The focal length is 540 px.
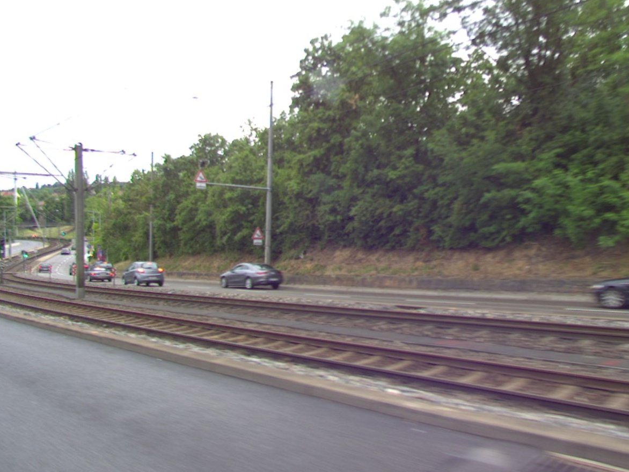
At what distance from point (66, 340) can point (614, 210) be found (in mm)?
17663

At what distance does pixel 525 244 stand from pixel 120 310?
15327 mm

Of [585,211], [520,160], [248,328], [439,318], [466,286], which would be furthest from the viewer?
[466,286]

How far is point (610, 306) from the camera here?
14664 millimetres

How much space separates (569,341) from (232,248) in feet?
105

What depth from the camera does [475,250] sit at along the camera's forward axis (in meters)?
23.1

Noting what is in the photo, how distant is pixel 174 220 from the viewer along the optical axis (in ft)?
176

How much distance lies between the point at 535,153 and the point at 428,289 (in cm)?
711

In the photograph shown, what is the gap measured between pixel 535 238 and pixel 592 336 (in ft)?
44.3

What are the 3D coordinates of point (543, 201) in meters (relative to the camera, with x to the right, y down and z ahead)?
(8.74, -1.31, 19.77)

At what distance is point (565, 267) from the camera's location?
19.1 m

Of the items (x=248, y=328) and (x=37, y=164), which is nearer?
(x=248, y=328)

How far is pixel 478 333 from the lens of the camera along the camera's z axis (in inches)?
383

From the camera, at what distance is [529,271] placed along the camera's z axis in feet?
65.1

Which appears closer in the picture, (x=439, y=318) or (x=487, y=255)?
(x=439, y=318)

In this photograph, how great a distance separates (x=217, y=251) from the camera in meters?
43.5

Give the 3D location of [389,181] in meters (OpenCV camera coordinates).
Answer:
(3.98, -2.77, 28.13)

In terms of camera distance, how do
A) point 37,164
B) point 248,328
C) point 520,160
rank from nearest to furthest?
point 248,328, point 520,160, point 37,164

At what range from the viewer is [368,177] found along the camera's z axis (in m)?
26.9

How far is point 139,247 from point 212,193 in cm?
2389

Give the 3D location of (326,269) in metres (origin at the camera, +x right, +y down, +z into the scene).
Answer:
(0.71, 1.83, 29.48)

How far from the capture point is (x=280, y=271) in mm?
27788

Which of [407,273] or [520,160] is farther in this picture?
[407,273]
